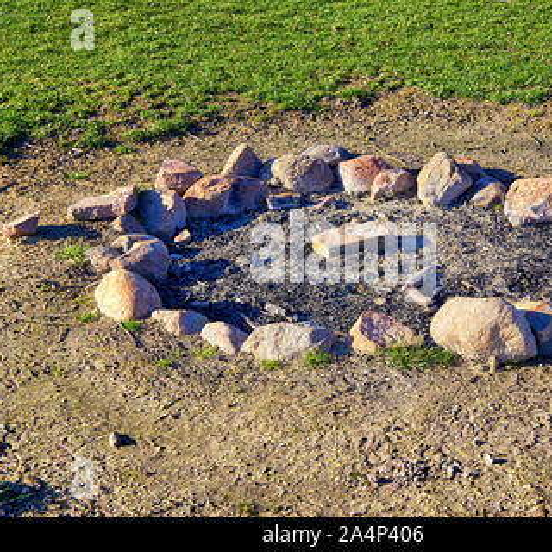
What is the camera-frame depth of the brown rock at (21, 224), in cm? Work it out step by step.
Edge pixels: (2, 230), (39, 220)
Physical span across the view ≈ 31.0 cm
Span in pixels = √((39 - 2)² + (230 - 220)²) = 38 px
Focal length ≈ 900 px
Depth = focal length · physical span / span in pixels = 900 · 31.0 / 38 = 734.2 cm
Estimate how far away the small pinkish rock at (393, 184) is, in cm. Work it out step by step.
Edge pixels: (371, 185), (415, 181)
Physical span across the view ≈ 38.6 cm
Span in pixels = √((415 - 371)² + (185 - 181)²) = 44 px
Depth = focal length · physical span / span in pixels = 900 · 38.6 / 44 = 789.5 cm
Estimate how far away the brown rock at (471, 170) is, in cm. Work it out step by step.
Edge pixels: (455, 156), (479, 180)
Physical span across the view ≈ 29.7 cm
Span in pixels = √((479 - 455)² + (180 - 156)²) = 34 px
Depth = focal length · physical span / span in pixels = 900 · 29.7 / 34 = 786.2 cm
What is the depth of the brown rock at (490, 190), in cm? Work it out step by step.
Edge pixels: (471, 192), (506, 192)
Physical span across the view ≈ 28.9 cm
Span in pixels = 506 - 471 = 35 px
Depth = focal length · physical span / span in pixels = 900 · 28.9 / 35 = 743.1 cm
